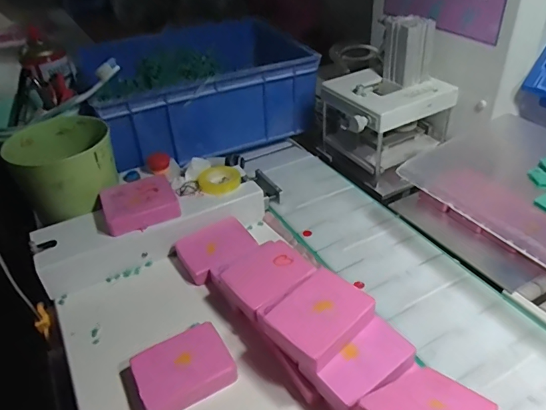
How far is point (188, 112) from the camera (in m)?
0.69
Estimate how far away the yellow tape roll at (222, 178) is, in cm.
55.6
